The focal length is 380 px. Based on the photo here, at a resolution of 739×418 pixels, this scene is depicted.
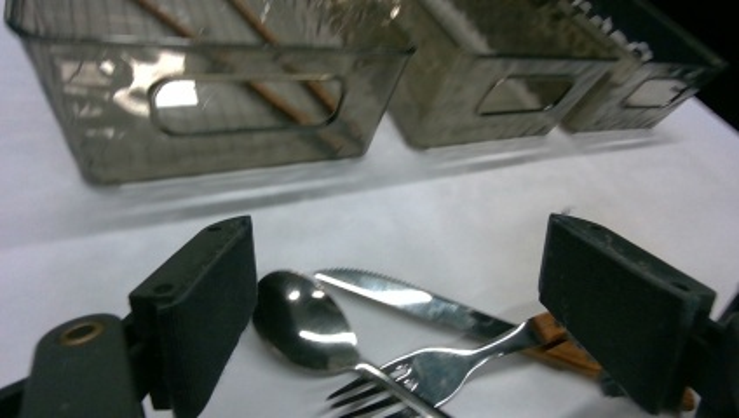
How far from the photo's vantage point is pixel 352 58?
170mm

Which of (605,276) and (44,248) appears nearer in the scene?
(605,276)

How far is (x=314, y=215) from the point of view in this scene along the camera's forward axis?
20.3 cm

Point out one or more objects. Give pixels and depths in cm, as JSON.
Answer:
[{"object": "spoon bowl", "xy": [300, 317], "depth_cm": 15.4}, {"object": "fork tines", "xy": [410, 377], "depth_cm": 16.5}, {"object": "knife blade", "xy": [393, 296], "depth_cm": 18.5}]

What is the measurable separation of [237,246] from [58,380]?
1.59 inches

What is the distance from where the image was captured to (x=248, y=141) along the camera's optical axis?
0.615 ft

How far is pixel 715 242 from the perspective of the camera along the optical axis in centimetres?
30.8

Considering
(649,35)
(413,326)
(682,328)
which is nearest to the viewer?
(682,328)

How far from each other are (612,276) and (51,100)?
0.182 m

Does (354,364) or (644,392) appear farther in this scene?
(354,364)

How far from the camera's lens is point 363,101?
0.198 metres

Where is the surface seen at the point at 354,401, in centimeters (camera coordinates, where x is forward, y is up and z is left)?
(15.2, -7.8, 0.6)

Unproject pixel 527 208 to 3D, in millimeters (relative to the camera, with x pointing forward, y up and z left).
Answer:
(261, 1, -109)

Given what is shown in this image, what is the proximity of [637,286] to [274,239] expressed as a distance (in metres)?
0.151

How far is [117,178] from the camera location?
0.173 metres

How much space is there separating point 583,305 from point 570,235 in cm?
1.6

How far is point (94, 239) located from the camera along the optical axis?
160 millimetres

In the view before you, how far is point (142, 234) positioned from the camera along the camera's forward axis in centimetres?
16.8
